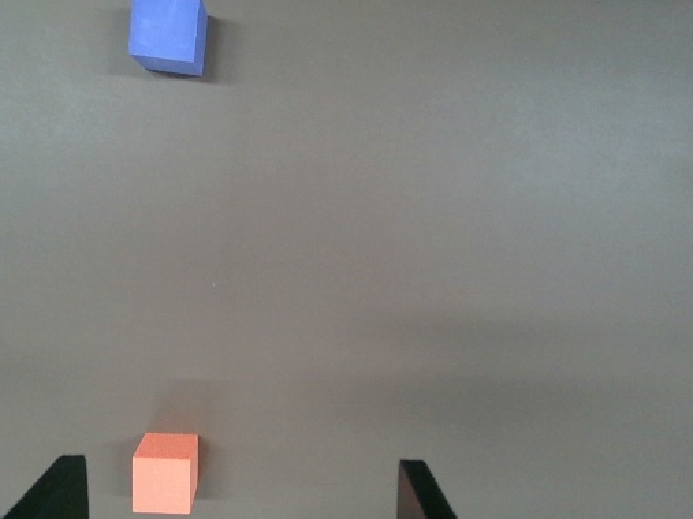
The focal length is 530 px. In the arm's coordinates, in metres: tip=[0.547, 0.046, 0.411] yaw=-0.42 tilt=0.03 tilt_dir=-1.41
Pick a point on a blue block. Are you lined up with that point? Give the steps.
Blue block: at (167, 18)
Going straight down, the gripper lands at: (261, 277)
Gap right in the picture ≈ -0.080 m
Gap up in the picture ≈ 0.247 m
Picture right, in the arm's axes = (cos(yaw), sin(yaw)) = (cos(-0.42), sin(-0.42)) = (0.913, -0.408)
Picture up, in the arm's axes = (-sin(yaw), cos(yaw)) = (0.408, 0.913)
Move = gap right × picture right + gap up × picture up = -0.080 × (0.913, -0.408) + 0.247 × (0.408, 0.913) = (0.028, 0.258) m
Goal = tip + move = (0.547, 0.046) + (0.028, 0.258) = (0.575, 0.304) m
Length of the move = √(0.028² + 0.258²) = 0.260 m
Lined up (within 0.02 m)? 0.260 ≥ 0.02, so no
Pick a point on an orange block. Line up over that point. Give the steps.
Orange block: at (164, 459)
Going straight down, the gripper lands at: (261, 277)
Gap right in the picture ≈ -0.104 m
Gap up in the picture ≈ -0.182 m
Picture right, in the arm's axes = (cos(yaw), sin(yaw)) = (cos(-0.42), sin(-0.42)) = (0.913, -0.408)
Picture up, in the arm's axes = (-sin(yaw), cos(yaw)) = (0.408, 0.913)
Move = gap right × picture right + gap up × picture up = -0.104 × (0.913, -0.408) + (-0.182) × (0.408, 0.913) = (-0.169, -0.124) m
Goal = tip + move = (0.547, 0.046) + (-0.169, -0.124) = (0.378, -0.078) m
Length of the move = √((-0.169)² + (-0.124)²) = 0.210 m
Already lined up (within 0.02 m)? 0.210 ≥ 0.02, so no
